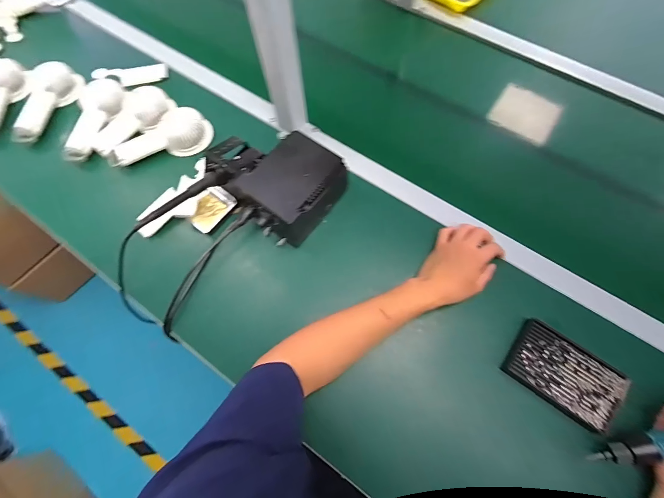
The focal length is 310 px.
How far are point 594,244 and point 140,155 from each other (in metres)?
1.043

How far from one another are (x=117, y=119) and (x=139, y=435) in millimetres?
1084

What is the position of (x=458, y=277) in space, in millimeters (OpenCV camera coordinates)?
(183, 41, 451)

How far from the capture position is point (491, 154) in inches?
38.12

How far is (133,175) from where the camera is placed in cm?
58.7

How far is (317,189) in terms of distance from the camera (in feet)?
1.516

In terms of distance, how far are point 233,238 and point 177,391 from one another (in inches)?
38.32

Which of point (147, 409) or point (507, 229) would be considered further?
point (147, 409)

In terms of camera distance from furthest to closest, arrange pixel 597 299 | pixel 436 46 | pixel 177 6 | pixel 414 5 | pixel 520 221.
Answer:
pixel 177 6, pixel 520 221, pixel 436 46, pixel 414 5, pixel 597 299

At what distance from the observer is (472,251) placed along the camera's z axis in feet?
1.540

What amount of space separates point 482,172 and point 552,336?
0.729 m

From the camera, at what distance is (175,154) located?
591 mm

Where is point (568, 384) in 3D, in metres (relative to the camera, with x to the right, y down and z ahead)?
(0.327, 0.186, 0.431)

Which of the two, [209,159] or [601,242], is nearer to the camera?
[209,159]

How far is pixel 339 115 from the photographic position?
1001mm

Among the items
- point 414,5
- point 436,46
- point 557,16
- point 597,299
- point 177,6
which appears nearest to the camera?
point 597,299

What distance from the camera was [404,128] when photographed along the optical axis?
3.613 ft

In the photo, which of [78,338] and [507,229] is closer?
[507,229]

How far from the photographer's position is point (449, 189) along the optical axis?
119.4 centimetres

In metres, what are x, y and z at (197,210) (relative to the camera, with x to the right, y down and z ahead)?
(-0.226, -0.065, 0.526)

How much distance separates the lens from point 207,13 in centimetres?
105.2

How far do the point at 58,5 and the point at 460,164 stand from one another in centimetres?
118.0

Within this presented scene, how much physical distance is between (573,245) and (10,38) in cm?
145.6
